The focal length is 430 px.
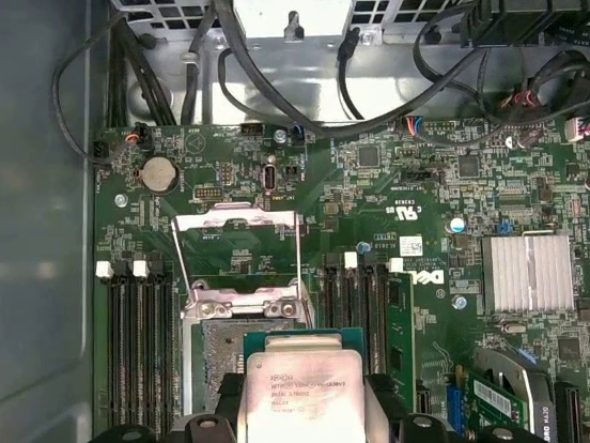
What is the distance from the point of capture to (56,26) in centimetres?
21.3

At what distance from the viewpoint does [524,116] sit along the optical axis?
0.814ft

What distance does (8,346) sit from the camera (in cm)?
17.1

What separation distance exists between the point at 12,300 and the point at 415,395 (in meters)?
0.19

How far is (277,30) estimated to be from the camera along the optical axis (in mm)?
172

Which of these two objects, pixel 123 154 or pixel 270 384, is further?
pixel 123 154

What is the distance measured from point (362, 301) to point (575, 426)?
0.14 metres

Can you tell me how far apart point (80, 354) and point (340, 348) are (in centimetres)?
15.4

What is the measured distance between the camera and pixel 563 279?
23.6 centimetres

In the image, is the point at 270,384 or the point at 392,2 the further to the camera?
the point at 392,2

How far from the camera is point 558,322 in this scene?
244 mm

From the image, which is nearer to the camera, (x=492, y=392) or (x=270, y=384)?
(x=270, y=384)

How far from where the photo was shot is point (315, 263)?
245 mm

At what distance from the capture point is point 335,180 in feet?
0.82

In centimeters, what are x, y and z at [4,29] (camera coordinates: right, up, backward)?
(-12.2, 8.1, -17.3)

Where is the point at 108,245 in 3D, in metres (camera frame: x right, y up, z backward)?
(-0.109, -0.014, -0.244)

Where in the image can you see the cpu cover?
[233, 215]

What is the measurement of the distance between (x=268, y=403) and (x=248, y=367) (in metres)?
0.01
